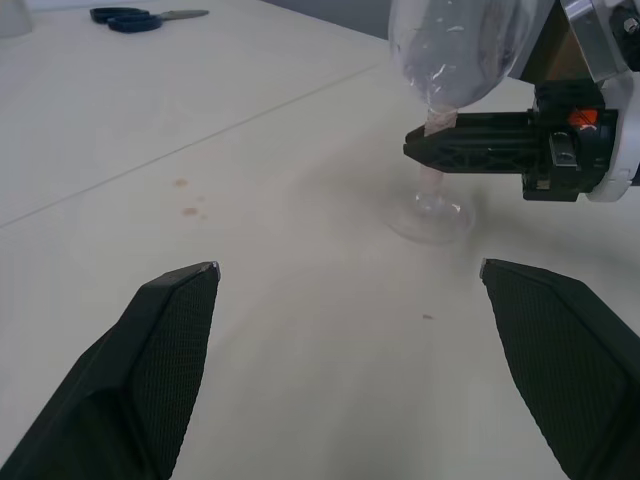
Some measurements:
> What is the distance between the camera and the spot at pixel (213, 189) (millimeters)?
291 mm
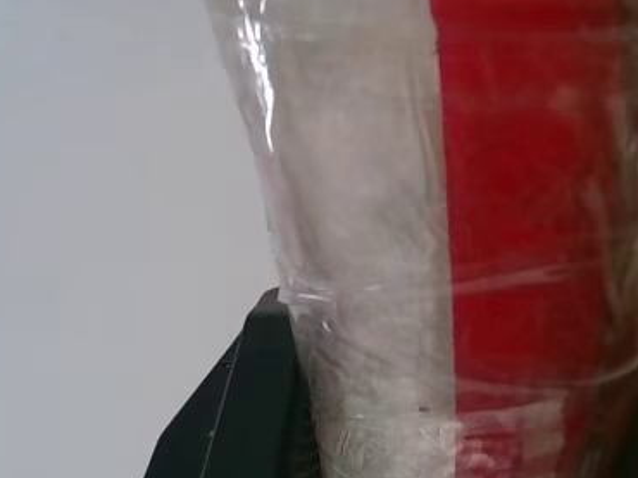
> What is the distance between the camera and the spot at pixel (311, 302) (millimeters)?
66 mm
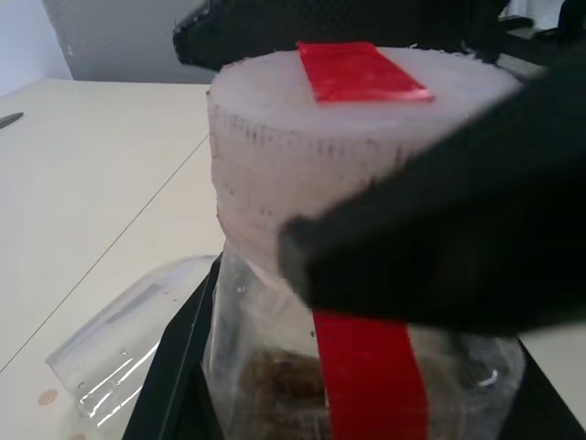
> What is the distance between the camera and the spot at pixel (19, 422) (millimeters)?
188 mm
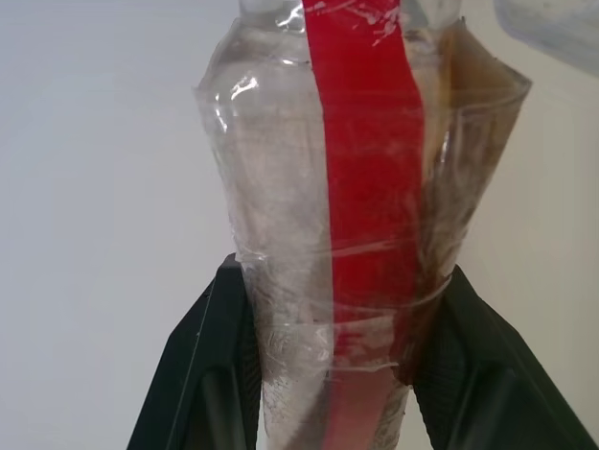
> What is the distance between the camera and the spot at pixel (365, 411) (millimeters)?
72 mm
